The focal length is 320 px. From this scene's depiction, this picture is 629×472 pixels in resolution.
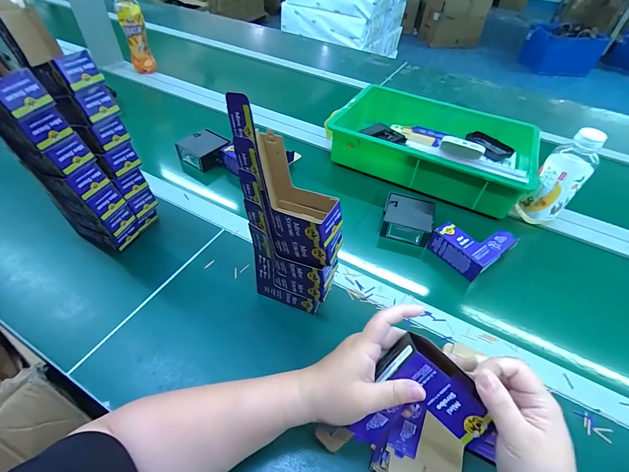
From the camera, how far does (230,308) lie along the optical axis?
1.613 ft

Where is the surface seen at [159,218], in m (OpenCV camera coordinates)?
(-0.277, -0.032, 0.579)

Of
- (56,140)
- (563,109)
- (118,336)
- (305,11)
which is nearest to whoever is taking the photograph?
(56,140)

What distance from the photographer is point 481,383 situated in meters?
0.269

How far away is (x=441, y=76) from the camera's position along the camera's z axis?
1159mm

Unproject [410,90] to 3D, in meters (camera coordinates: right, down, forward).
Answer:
(0.313, -0.474, 1.050)

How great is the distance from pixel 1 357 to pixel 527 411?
2.725 feet

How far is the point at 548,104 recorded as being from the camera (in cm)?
105.0

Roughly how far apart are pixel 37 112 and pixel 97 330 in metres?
0.280

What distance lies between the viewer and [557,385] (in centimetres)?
42.4

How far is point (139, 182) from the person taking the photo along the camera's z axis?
1.674 ft

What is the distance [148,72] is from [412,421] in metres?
1.175

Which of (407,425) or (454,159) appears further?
(454,159)

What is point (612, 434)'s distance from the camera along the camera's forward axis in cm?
38.7

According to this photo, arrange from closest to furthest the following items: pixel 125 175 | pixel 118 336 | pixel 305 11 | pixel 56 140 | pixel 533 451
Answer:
pixel 533 451
pixel 56 140
pixel 118 336
pixel 125 175
pixel 305 11

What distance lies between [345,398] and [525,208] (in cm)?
55.3

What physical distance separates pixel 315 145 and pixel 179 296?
44.2 cm

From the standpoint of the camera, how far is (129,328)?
1.472 feet

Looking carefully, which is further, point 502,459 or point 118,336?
point 118,336

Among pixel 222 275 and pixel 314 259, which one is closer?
pixel 314 259

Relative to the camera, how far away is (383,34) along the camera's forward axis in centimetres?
191.3

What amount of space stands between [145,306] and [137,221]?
0.487 feet

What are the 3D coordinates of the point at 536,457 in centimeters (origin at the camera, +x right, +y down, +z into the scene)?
(17.0, 16.9, 24.7)
